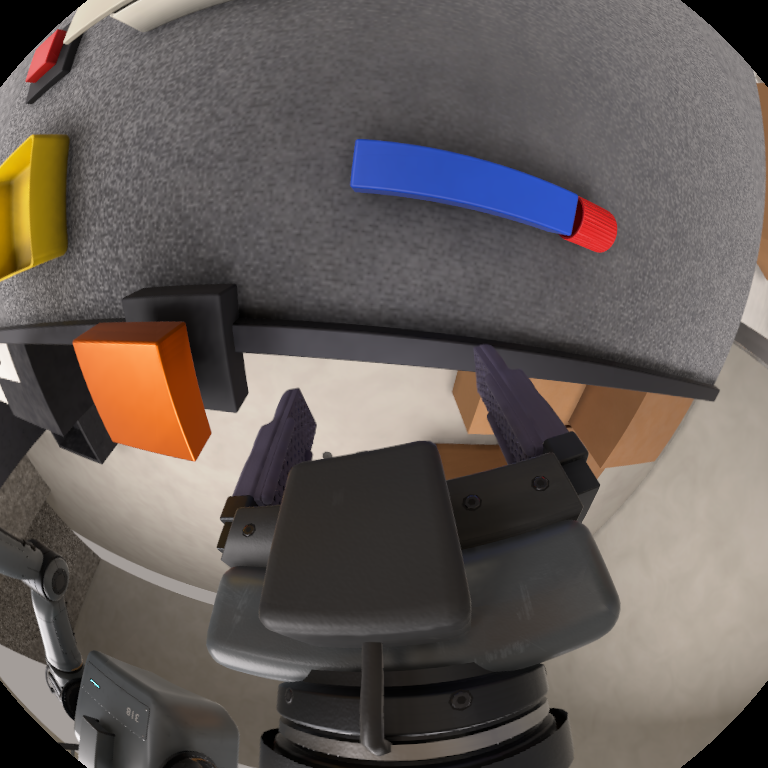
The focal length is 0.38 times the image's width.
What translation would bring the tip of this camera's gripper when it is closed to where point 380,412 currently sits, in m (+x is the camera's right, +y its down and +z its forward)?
(-0.019, 0.127, 1.166)

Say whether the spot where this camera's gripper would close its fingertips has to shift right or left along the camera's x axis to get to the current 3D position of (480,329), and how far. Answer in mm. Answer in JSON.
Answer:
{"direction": "right", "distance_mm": 71}

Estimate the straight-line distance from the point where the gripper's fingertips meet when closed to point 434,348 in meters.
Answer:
0.064

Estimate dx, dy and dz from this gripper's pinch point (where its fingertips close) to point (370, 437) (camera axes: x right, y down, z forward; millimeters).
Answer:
(-69, 258, 1247)

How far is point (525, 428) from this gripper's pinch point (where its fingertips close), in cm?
8.2

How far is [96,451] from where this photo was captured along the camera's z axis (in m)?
1.170

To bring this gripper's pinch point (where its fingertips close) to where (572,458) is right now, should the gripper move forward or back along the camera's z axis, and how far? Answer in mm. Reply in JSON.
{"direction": "back", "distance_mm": 85}

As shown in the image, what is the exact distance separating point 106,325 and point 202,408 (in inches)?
3.59

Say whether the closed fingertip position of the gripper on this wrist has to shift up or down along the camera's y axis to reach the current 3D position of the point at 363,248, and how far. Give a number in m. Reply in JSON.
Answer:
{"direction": "up", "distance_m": 0.093}

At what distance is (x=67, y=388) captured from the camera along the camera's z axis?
475 millimetres

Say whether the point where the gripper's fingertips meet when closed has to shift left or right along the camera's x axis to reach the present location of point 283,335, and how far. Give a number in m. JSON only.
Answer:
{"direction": "left", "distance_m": 0.074}

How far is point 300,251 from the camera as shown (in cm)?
18.0

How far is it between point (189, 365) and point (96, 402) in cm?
8.6

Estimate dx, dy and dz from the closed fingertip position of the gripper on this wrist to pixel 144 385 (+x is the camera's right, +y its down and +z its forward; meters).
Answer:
(-0.137, -0.002, -0.033)

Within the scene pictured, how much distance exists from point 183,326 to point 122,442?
0.357ft

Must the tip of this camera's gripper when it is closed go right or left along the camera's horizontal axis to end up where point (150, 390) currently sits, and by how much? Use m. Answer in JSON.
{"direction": "left", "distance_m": 0.134}

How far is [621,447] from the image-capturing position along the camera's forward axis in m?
0.759

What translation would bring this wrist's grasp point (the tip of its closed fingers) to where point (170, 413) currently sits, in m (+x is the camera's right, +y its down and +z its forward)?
(-0.125, 0.014, -0.022)

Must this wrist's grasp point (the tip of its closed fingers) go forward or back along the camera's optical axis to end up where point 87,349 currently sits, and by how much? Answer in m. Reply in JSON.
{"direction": "back", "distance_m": 0.048}

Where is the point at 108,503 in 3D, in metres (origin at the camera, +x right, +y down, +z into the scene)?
(-2.957, 1.283, 1.950)
